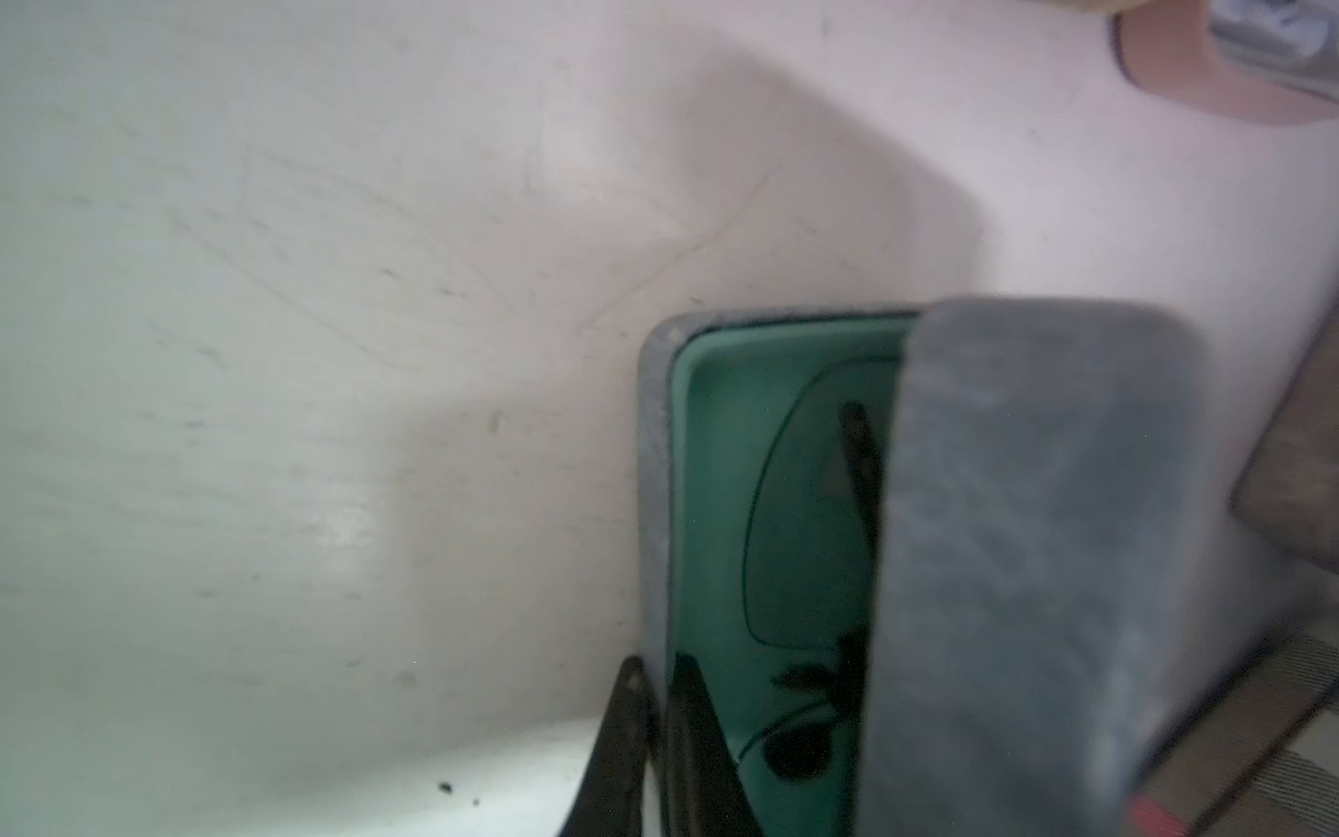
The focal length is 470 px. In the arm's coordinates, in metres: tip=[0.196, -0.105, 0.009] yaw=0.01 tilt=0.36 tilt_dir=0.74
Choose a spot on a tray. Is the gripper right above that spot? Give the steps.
Tray: at (718, 507)
Spot straight below the gripper: (658, 660)
Error right in the image ~ 0.010 m
Error up in the image ~ 0.035 m
Image right, in the arm's axes = (cos(yaw), sin(yaw)) = (cos(0.01), sin(0.01)) = (1.000, 0.010)
Image up, in the arm's axes = (-sin(yaw), cos(yaw)) = (-0.010, 1.000)
Move = error right * image right + error up * image up = 0.010 * (1.000, 0.010) + 0.035 * (-0.010, 1.000) = (0.010, 0.035) m
New position = tip + move = (0.196, -0.105) + (0.010, 0.035) = (0.206, -0.070) m
Distance to move = sqrt(0.010**2 + 0.035**2) = 0.036 m
Lined up (within 0.02 m)? 0.036 >= 0.02, so no
